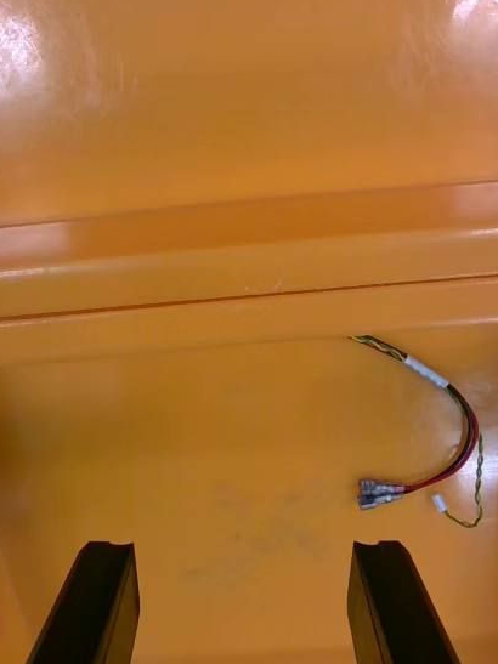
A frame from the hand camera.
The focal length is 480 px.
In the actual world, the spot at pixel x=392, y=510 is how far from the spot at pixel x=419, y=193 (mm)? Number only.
163
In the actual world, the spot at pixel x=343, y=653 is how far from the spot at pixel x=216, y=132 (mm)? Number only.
303
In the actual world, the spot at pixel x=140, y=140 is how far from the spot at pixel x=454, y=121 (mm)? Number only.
123
